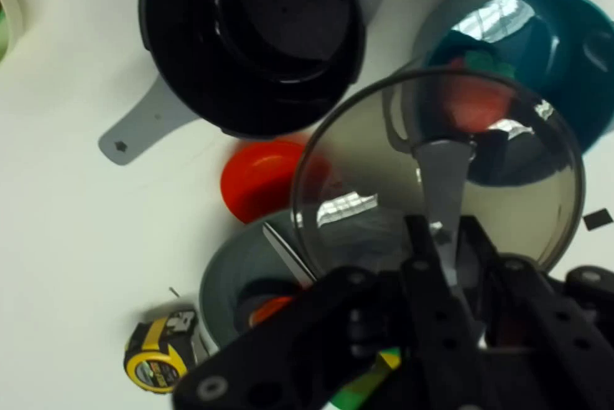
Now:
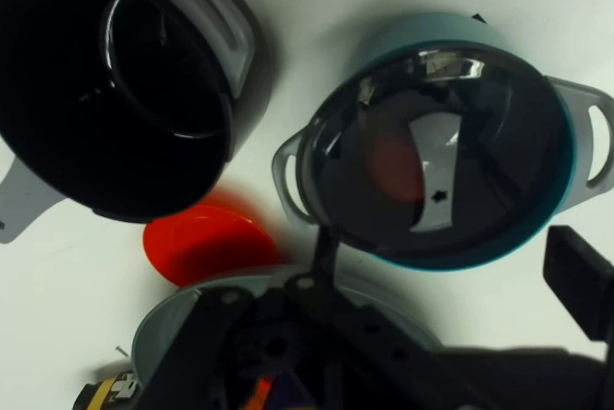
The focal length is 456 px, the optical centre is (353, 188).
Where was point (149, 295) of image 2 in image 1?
[216, 230]
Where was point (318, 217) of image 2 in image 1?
[415, 137]
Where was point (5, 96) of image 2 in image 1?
[159, 25]
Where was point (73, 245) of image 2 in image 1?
[145, 185]
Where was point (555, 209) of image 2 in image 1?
[602, 131]
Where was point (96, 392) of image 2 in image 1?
[149, 328]
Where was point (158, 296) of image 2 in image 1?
[225, 232]
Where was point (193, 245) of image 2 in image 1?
[265, 183]
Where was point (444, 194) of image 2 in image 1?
hidden
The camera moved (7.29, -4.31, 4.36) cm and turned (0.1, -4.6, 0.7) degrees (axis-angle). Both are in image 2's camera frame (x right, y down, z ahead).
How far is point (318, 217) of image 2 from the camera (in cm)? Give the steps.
Same point in image 1: (415, 137)
Lens distortion: small
With the camera's turn undone = (415, 137) rotated by (-0.1, 4.6, -0.7) degrees = (452, 136)
Shift in x = 452 - 318 = 134 px
Pixels from centre = 452 - 353 = 99 px
Depth = (focal length × move right - pixels from centre × move ahead) / shift = (456 × 7.29 - 99 × 4.36) / 134 = (3324.24 - 431.64) / 134 = 2892.6 / 134 = 21.6 cm
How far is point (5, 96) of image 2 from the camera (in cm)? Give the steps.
Same point in image 1: (159, 25)
Lens distortion: small
With the camera's turn undone = (159, 25) rotated by (-0.1, 4.6, -0.7) degrees = (199, 33)
Shift in x = 199 - 5 = 194 px
Pixels from centre = 199 - 353 = -154 px
Depth = (focal length × move right - pixels from centre × move ahead) / shift = (456 × 7.29 - (-154) × 4.36) / 194 = (3324.24 - (-671.44)) / 194 = 3995.68 / 194 = 20.6 cm
